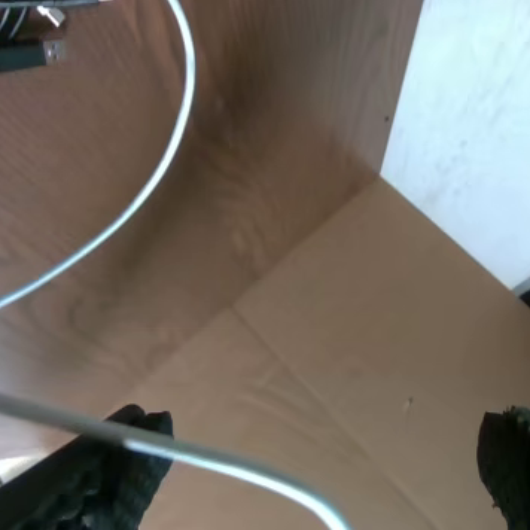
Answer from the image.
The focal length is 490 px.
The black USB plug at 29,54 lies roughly 28 cm from the fingertips.
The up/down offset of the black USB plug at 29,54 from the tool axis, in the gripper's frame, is 6 cm up.
